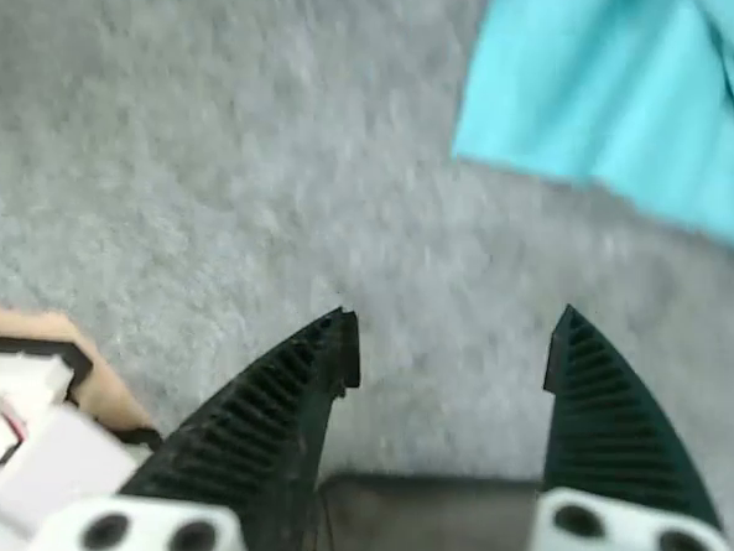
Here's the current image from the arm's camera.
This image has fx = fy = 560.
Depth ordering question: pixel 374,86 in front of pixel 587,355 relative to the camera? no
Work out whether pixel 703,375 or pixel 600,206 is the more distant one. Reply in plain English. pixel 703,375
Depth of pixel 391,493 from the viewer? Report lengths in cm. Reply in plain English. That's 24.1cm.
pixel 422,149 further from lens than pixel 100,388 no
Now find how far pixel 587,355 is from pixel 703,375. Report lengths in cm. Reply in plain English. I'd say 12.6cm.
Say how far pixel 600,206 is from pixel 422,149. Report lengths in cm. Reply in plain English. The distance is about 6.0cm.
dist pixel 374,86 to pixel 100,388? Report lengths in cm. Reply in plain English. Estimated: 17.5cm.
